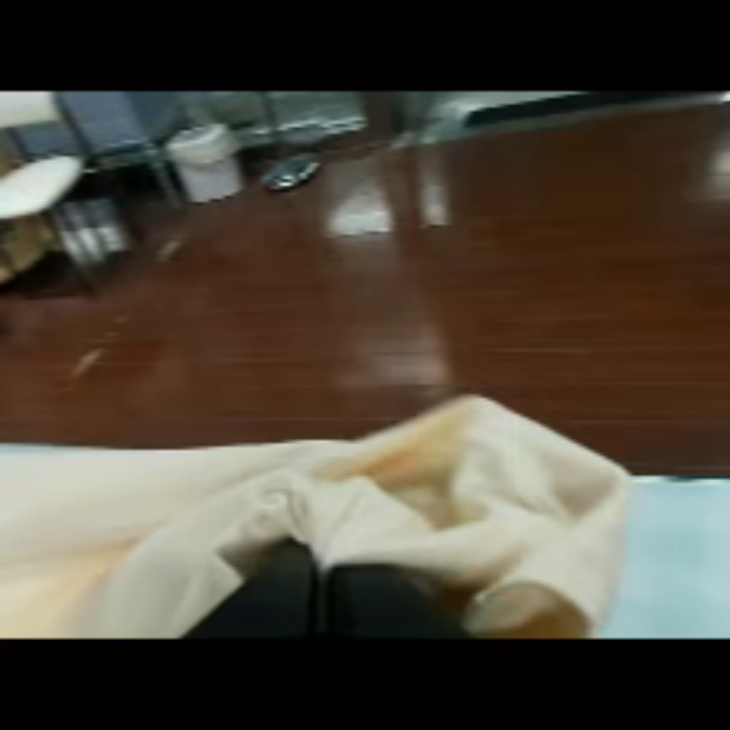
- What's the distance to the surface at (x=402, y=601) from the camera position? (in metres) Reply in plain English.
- About 0.148 m from the camera.
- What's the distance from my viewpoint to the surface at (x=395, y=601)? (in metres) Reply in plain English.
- The depth is 0.148 m.
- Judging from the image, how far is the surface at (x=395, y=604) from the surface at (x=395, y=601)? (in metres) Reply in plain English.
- ~0.002 m
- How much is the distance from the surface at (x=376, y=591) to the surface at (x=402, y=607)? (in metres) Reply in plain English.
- My estimate is 0.010 m.
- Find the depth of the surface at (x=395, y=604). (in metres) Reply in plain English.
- I'd say 0.145 m.
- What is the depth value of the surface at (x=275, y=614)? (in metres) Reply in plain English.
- 0.141 m.
